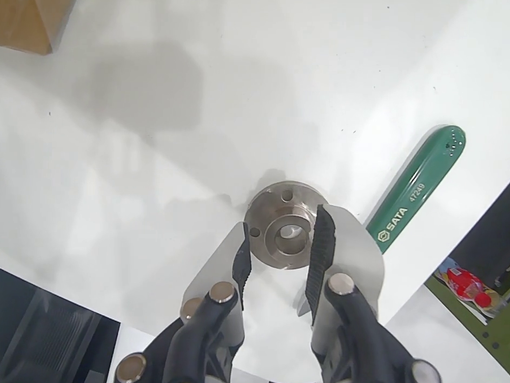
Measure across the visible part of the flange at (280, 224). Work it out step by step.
Real span ≈ 5.1 cm
Opposite edges: (269, 266), (293, 181)
Span in the image = √((293 - 269)² + (266 - 181)²) = 88 px
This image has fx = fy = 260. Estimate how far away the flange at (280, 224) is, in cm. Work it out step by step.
Depth = focal length · real span / span in the image = 260 · 5.1 / 88 = 15.1 cm
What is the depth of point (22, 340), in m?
0.541
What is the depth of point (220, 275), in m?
0.094
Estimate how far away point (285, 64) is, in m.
0.132
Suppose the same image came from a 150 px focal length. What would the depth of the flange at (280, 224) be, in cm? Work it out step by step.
Depth = focal length · real span / span in the image = 150 · 5.1 / 88 = 8.7 cm
